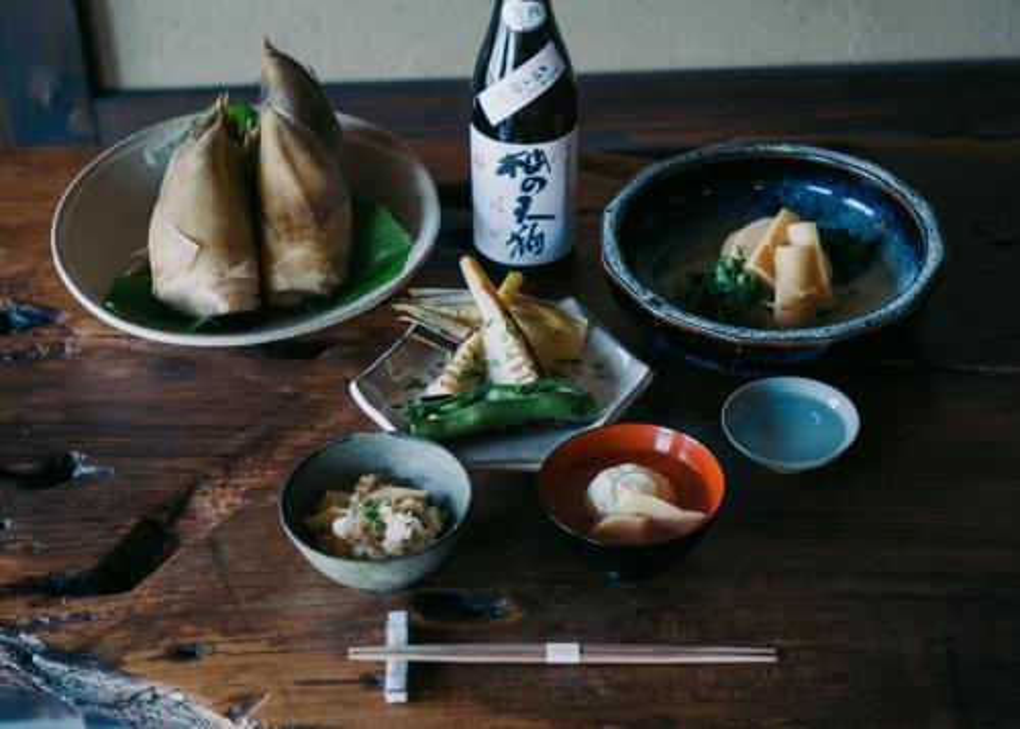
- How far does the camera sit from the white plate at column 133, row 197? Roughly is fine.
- Maybe 5 feet.
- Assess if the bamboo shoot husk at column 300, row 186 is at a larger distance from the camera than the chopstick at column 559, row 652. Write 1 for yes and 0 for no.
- 1
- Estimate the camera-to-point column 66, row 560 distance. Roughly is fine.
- It's about 4 feet away.
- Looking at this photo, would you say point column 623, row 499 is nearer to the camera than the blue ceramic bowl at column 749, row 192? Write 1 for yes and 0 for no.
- 1
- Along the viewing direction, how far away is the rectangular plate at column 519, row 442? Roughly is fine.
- Roughly 4 feet from the viewpoint.
